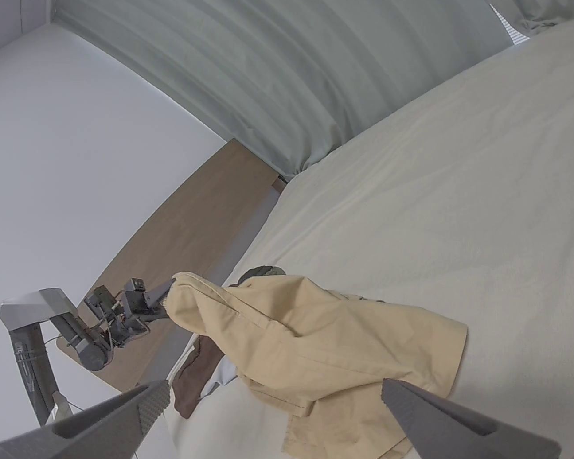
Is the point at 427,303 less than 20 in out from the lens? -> yes
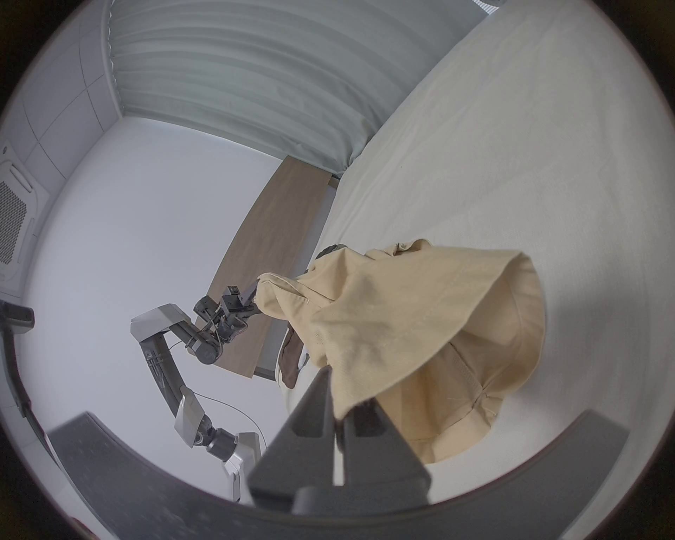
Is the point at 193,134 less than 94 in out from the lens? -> yes
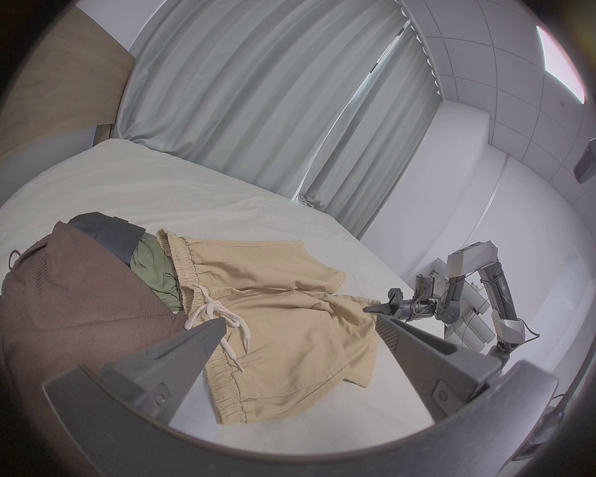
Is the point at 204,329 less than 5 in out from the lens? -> yes
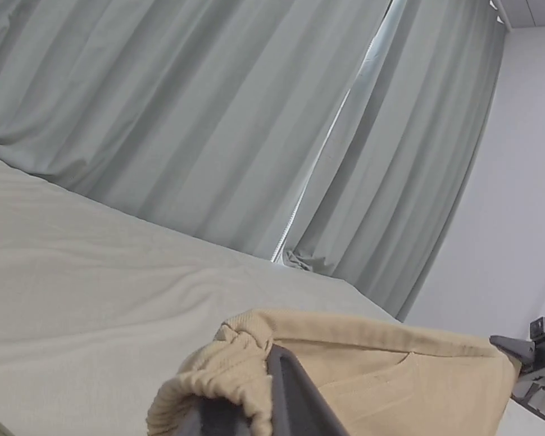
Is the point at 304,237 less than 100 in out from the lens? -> yes
